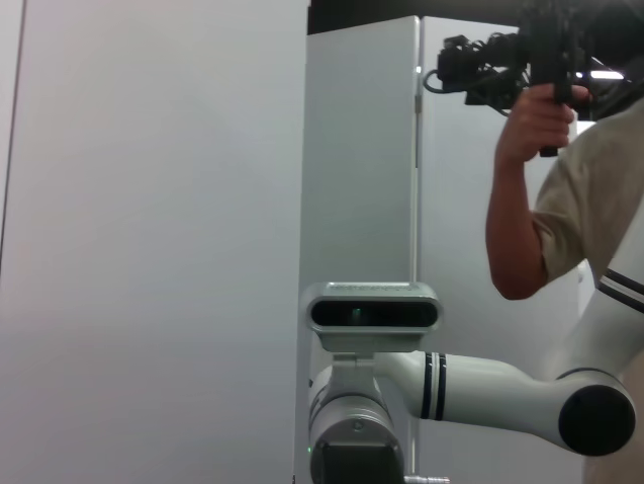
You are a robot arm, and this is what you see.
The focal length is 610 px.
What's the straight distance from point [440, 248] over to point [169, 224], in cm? 62.6cm
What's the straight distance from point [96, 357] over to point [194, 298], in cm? 14.4cm
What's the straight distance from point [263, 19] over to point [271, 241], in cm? 30.5cm
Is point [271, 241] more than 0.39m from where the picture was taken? Yes
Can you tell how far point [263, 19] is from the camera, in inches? 33.5in
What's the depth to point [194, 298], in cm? 81.3cm
